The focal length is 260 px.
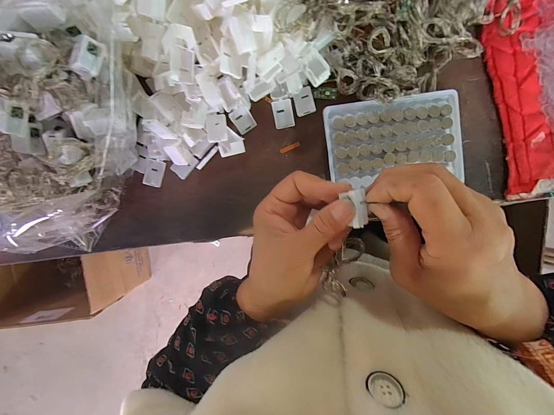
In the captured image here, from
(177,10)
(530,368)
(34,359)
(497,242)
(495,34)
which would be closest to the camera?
(497,242)

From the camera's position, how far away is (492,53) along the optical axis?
0.255m

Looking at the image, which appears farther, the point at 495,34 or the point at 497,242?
the point at 495,34

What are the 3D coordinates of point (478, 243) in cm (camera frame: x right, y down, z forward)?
(10.9, 2.0, 13.9)

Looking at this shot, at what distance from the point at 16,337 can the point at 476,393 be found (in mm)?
1533

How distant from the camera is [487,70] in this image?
259 millimetres

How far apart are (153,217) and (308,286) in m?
0.186

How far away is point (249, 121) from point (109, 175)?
148 mm

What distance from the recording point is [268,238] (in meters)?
0.207

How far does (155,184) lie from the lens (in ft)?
0.892

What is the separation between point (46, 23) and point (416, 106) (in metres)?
0.322

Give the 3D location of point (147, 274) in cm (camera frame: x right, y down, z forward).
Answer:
(-50.9, 26.1, 101.0)

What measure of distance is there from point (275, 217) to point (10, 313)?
47.19 inches

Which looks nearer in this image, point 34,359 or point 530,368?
point 530,368

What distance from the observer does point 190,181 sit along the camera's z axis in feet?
0.927

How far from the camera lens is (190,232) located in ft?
0.946

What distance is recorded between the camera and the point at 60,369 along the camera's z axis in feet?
3.624

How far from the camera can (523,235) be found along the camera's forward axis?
2.330 feet

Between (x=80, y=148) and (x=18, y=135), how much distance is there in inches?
1.58

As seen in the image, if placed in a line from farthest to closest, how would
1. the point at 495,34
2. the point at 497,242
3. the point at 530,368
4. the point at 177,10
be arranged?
the point at 495,34
the point at 177,10
the point at 530,368
the point at 497,242

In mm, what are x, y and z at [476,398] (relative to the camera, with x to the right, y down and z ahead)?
(116, 111, 149)

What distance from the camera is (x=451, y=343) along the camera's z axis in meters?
0.178

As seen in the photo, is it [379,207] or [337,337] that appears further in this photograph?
[337,337]
